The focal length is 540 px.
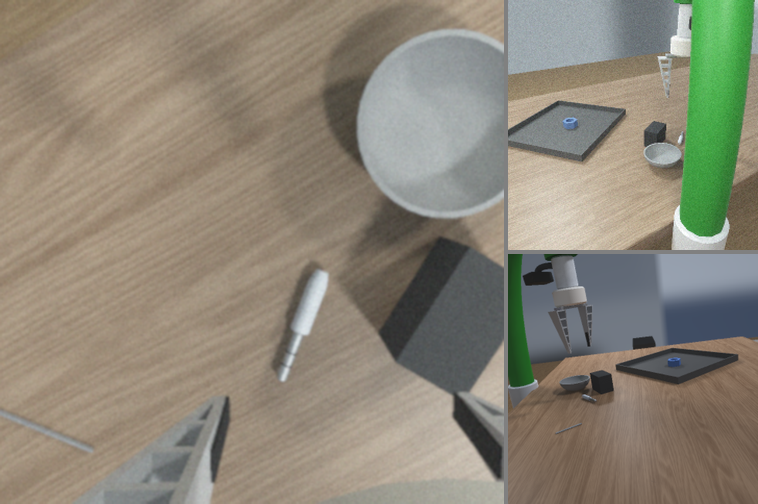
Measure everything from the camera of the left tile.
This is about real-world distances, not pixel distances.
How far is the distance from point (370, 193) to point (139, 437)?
191mm

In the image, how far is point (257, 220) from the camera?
0.967 ft

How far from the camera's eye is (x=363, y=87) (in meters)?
0.282

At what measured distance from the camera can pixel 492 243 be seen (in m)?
0.289

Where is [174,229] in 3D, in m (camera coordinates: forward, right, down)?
(0.298, -0.042, -0.013)

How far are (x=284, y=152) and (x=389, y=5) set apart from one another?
0.304ft

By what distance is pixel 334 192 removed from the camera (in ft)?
0.953

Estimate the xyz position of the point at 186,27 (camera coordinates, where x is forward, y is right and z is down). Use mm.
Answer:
(284, -34, -117)

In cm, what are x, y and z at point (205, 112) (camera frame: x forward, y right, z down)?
(28.9, -2.5, -7.4)

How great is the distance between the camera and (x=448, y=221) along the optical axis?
0.289m

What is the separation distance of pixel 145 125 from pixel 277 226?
8.9 cm

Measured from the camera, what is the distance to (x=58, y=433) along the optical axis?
31.6 centimetres

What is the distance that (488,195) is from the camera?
10.40 inches

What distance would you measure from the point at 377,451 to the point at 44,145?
0.827 ft

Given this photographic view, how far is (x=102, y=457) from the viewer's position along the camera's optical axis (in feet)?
1.044

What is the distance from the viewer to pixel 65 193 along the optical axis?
29.9 cm
